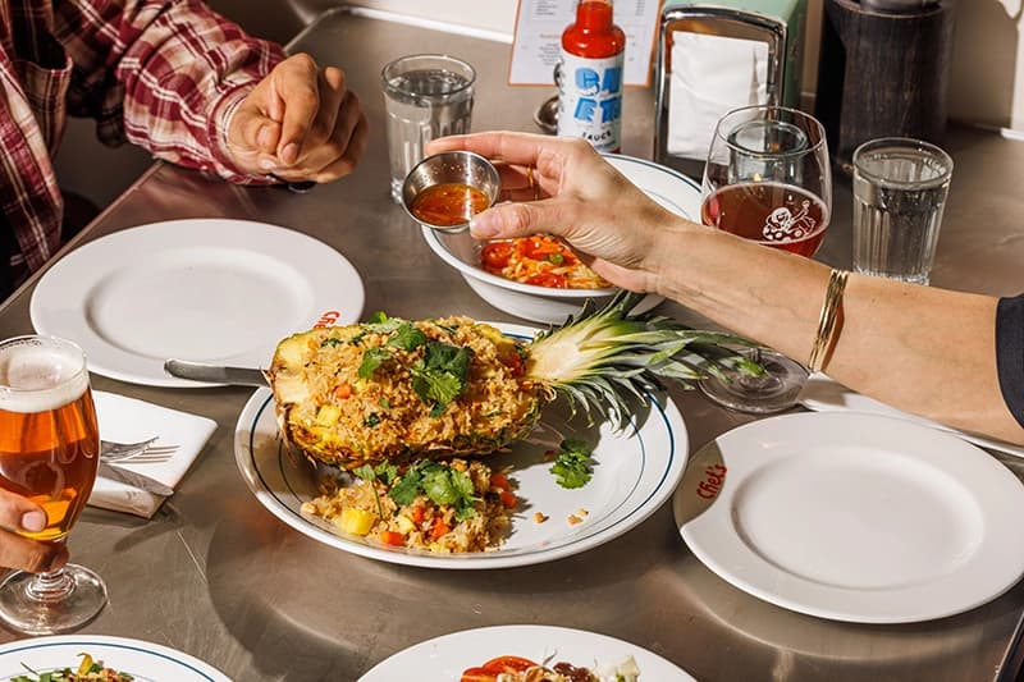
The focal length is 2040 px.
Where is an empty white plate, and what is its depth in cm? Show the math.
Pixel: (193, 294)
Opposite edges: (30, 310), (360, 279)
Span in pixels = sqrt((360 - 30)**2 + (310 - 279)**2) = 331 px
Actual span ~ 24.8 cm
Depth = focal length * actual span / span in pixels = 2040 * 24.8 / 331 = 152.8 cm
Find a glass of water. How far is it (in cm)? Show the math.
Pixel: (899, 206)
Opposite edges: (892, 278), (904, 137)
Span in pixels = sqrt((904 - 892)**2 + (278 - 137)**2) = 142 px
Actual span ~ 10.6 cm
Depth = focal length * actual span / span in pixels = 2040 * 10.6 / 142 = 152.3 cm
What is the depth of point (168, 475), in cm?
133.8
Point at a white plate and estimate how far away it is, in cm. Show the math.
Pixel: (530, 543)
Opposite edges: (250, 485), (680, 477)
Span in pixels = sqrt((680 - 250)**2 + (485 - 477)**2) = 430 px
Actual span ~ 27.9 cm
Depth = focal length * actual span / span in pixels = 2040 * 27.9 / 430 = 132.4 cm
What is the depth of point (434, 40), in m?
1.969
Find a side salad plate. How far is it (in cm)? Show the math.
Pixel: (517, 649)
Opposite edges: (361, 677), (689, 674)
Span in pixels = sqrt((689 - 361)**2 + (677 - 674)**2) = 328 px
Actual span ~ 19.1 cm
Depth = focal length * actual span / span in pixels = 2040 * 19.1 / 328 = 118.8 cm
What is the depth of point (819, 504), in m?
1.316
